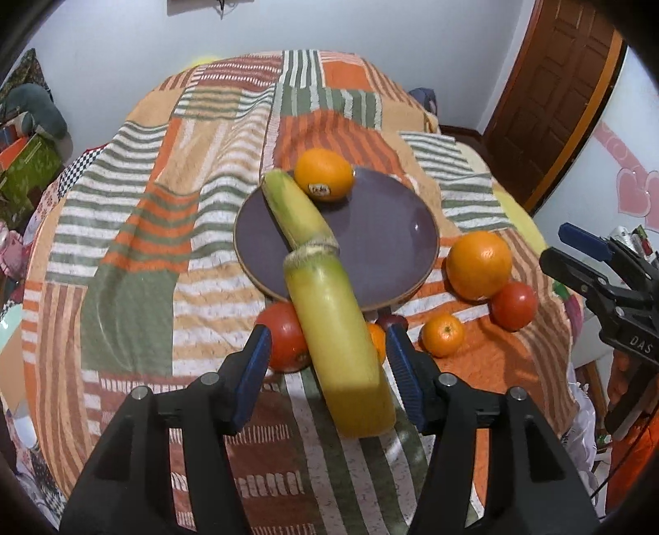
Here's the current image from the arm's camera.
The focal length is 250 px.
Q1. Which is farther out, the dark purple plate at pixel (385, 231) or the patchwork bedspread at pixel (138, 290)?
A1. I'd go with the dark purple plate.

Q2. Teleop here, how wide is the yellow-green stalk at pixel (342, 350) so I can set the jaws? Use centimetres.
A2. Roughly 3.3 centimetres.

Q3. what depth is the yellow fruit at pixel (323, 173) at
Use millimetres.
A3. Looks like 227 millimetres.

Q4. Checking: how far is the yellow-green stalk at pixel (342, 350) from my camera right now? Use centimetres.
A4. Somewhere near 12.6 centimetres.

